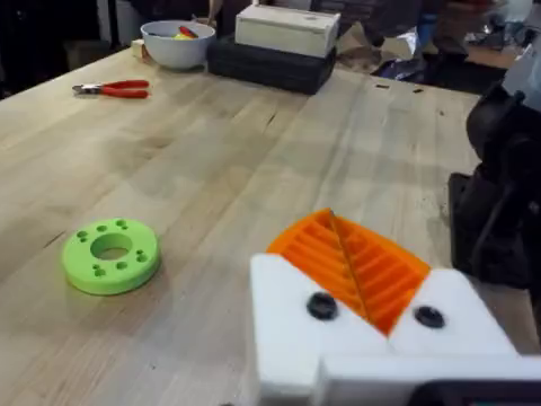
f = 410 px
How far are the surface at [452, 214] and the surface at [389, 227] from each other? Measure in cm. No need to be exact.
Somewhere around 9 cm.
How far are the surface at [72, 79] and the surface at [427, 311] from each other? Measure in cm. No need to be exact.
Somewhere around 81 cm.
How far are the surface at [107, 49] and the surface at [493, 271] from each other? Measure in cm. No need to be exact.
Somewhere around 248 cm.
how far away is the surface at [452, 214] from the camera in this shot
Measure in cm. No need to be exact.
51 cm from the camera.
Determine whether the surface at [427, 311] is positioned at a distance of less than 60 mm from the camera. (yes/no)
No
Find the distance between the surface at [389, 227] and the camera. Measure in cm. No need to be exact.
Somewhere near 48 cm.
